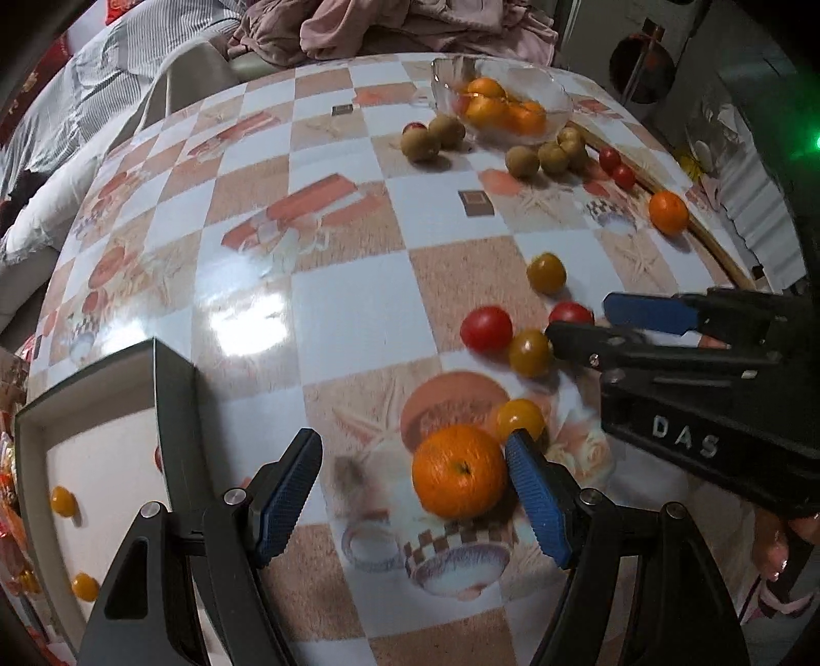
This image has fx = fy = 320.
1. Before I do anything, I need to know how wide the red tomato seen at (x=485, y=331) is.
2.4 centimetres
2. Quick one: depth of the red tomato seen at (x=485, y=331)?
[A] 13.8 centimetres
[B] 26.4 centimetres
[A]
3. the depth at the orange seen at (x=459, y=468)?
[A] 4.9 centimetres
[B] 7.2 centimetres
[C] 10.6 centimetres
[C]
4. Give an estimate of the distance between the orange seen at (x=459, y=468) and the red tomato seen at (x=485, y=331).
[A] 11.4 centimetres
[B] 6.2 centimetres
[B]
